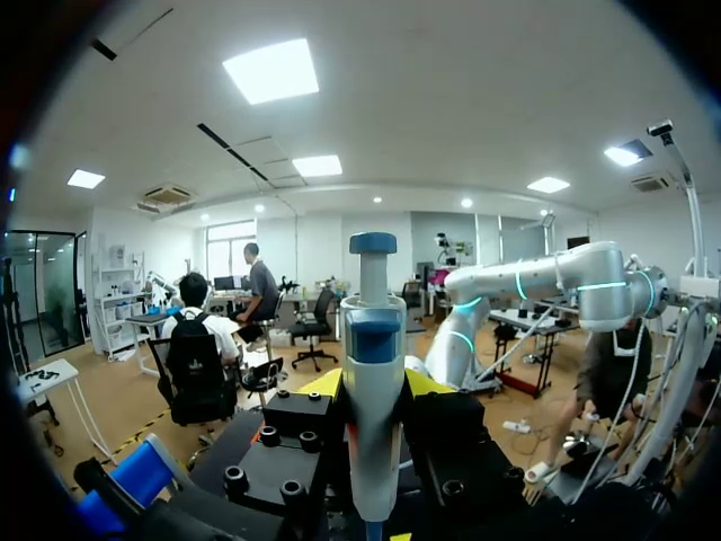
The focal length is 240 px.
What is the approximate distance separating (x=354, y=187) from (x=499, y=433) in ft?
12.229

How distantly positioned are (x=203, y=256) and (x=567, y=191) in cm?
846.6

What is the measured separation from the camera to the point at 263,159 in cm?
244.8

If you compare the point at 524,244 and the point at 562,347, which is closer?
the point at 562,347

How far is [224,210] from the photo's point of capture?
395.3 cm

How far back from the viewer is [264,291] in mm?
2359

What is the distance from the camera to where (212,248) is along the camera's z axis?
515.6cm

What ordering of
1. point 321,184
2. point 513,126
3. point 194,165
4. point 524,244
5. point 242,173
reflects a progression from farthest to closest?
point 524,244
point 321,184
point 242,173
point 194,165
point 513,126

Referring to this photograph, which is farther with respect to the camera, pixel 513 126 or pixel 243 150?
pixel 243 150

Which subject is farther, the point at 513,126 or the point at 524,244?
the point at 524,244

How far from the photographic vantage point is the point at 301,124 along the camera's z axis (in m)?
1.861

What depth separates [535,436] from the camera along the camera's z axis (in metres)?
1.209

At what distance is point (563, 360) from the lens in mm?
2349

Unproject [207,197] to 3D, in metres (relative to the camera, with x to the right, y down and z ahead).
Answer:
(-2.952, -1.522, 3.374)

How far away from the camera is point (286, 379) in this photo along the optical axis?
2.484m

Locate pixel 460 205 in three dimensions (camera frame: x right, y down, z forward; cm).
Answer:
(191.5, -165.8, 475.6)

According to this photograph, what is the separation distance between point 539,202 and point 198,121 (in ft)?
18.336

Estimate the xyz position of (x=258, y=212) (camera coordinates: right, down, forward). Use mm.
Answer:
(-2436, -1502, 4590)

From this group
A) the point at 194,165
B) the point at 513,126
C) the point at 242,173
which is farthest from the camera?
the point at 242,173

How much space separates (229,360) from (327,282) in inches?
115.86

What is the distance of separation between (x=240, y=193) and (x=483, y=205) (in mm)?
4841

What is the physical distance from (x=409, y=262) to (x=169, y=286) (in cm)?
466.2

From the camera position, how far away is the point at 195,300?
1.265m
